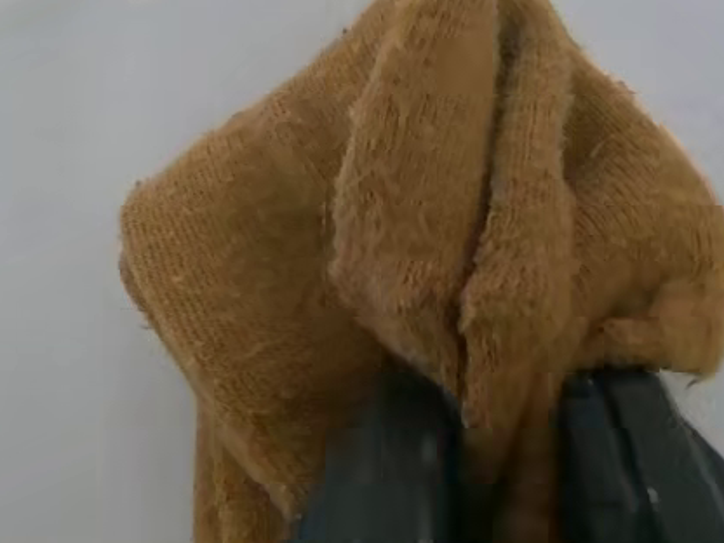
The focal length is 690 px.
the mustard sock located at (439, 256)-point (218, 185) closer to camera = The mustard sock located at (439, 256)
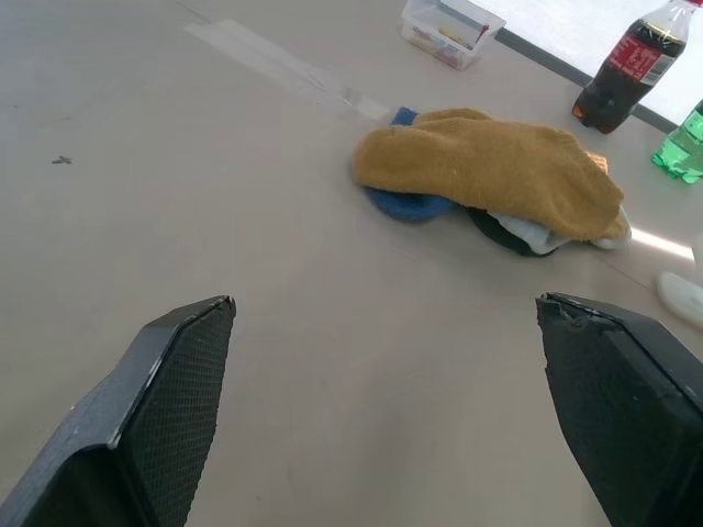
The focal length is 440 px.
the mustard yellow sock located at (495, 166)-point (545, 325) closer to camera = Point (545, 325)
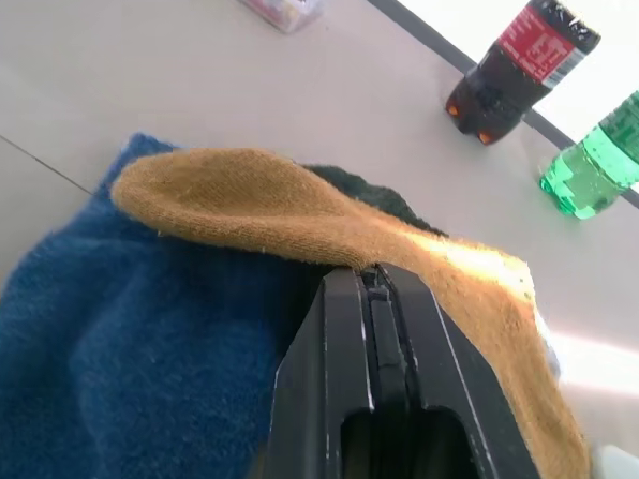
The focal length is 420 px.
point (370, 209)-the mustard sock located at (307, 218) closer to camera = The mustard sock located at (307, 218)
